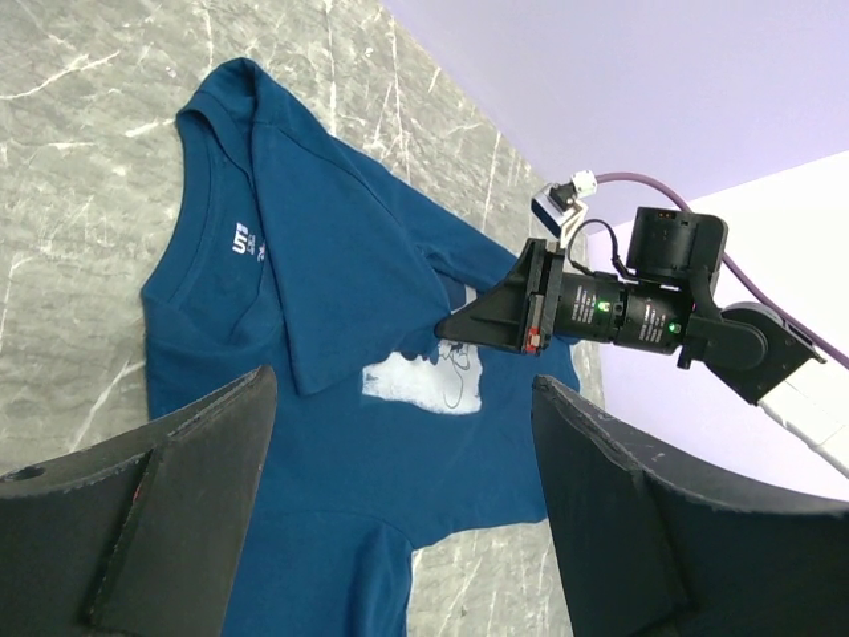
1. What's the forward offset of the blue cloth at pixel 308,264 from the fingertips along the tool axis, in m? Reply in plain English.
The gripper's remaining advance to be level with the blue cloth at pixel 308,264 is 0.209 meters.
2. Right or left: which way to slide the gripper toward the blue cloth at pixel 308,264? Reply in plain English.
In this image, the blue cloth at pixel 308,264 sits on the gripper's left.
